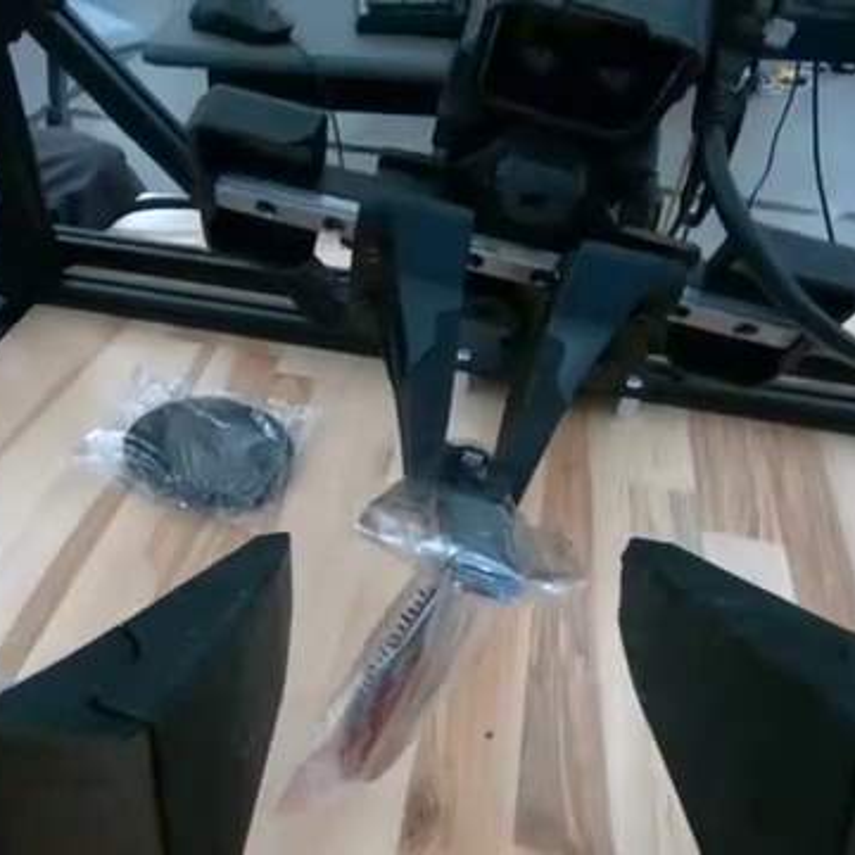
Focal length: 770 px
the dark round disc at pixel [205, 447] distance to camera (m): 0.429
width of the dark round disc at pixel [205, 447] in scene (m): 0.098
